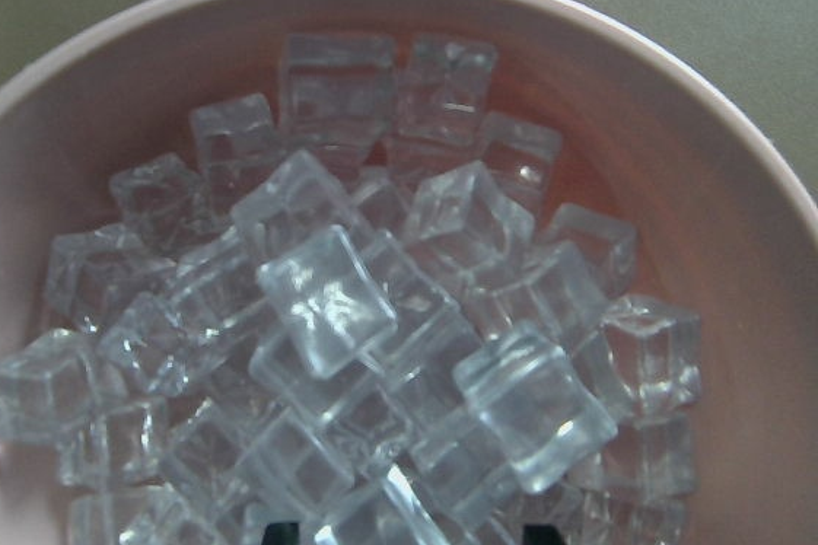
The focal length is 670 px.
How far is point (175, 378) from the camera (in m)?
0.169
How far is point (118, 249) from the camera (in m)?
0.171
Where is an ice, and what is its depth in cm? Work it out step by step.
Pixel: (45, 389)
Edges: (25, 349), (71, 433)
Size in the image = √((71 − 25)² + (433 − 349)²) = 96 px
Real size ≈ 2.3 cm
Depth = focal length × real size / size in the image = 670 × 2.3 / 96 = 16.1 cm
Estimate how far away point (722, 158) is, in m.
0.131
